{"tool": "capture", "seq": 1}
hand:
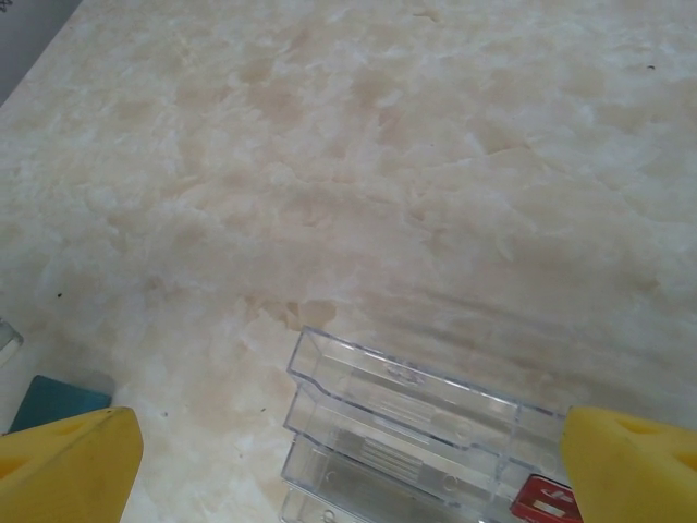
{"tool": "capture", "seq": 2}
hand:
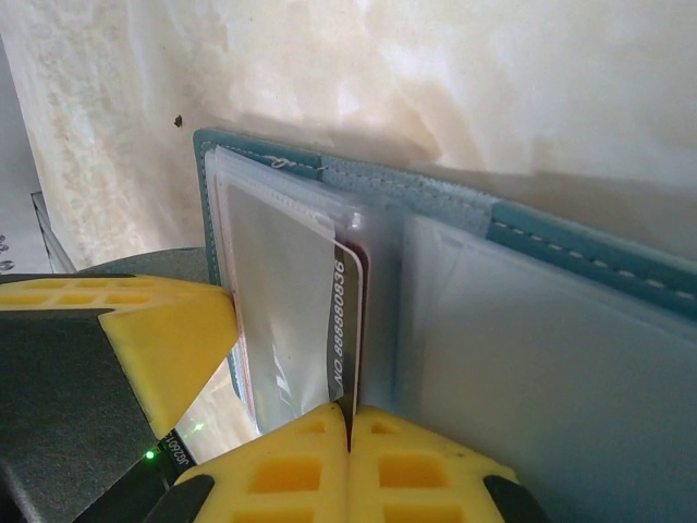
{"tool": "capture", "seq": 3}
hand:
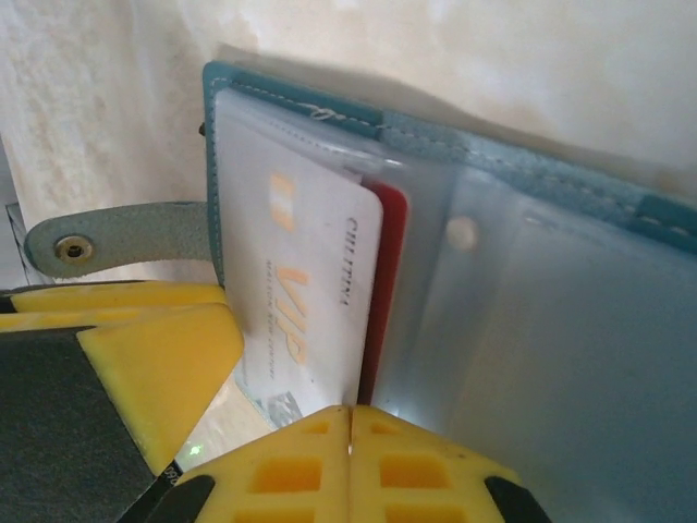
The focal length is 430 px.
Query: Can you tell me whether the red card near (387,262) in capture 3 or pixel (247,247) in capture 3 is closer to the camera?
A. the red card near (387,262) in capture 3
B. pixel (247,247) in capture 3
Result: A
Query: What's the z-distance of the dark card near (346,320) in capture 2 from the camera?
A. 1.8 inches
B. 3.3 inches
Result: B
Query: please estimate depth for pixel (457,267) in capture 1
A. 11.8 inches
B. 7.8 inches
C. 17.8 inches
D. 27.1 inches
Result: A
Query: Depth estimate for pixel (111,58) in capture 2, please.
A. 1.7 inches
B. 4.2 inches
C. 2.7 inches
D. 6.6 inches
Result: D
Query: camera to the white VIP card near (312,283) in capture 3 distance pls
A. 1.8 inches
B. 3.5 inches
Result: B
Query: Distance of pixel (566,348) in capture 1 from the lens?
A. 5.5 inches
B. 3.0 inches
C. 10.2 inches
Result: C
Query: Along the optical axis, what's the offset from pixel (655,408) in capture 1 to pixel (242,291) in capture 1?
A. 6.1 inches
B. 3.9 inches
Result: B
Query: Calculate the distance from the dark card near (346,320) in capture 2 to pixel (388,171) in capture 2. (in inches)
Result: 1.2 inches.
